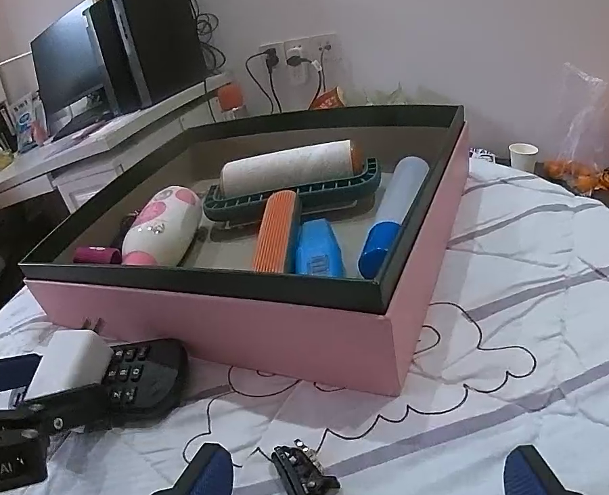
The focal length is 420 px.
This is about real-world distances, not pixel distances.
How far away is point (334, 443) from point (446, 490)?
4.8cm

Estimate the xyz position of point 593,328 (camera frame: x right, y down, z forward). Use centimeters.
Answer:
(13.6, 3.2, 16.1)

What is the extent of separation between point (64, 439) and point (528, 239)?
0.961ft

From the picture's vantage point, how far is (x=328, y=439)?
15.1cm

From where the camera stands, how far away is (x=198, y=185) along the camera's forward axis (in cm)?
42.1

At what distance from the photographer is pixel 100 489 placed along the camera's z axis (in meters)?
0.15

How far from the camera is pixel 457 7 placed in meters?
0.88

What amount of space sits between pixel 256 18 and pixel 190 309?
1196 millimetres

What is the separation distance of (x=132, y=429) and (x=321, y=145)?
0.23 metres

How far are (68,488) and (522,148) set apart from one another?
1.05 m

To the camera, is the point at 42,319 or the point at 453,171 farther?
the point at 42,319

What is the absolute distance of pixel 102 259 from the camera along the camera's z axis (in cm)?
23.2

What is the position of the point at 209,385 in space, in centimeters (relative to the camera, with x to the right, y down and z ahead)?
(-4.8, 6.5, 19.1)

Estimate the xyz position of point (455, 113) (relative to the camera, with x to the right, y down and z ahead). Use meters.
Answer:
(0.112, -0.109, 0.300)

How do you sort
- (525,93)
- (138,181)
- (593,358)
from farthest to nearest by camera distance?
(525,93), (138,181), (593,358)

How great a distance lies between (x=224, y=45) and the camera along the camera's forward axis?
1219mm

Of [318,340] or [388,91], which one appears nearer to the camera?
[318,340]

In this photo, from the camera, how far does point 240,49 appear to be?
3.963ft

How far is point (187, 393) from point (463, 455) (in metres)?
0.13

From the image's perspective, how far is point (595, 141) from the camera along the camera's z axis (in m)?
0.83

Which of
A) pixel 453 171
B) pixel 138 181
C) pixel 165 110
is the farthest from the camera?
pixel 165 110

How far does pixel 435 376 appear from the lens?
164mm

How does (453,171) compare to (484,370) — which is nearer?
(484,370)
